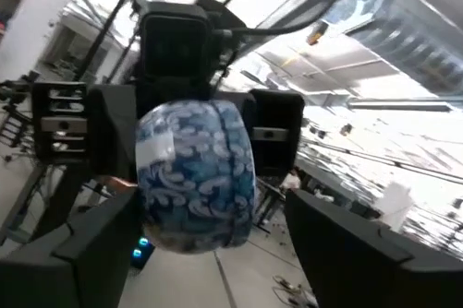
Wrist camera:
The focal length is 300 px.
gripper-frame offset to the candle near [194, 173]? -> 0.008 m to the left, 0.012 m up and 0.003 m back in the hand's frame.
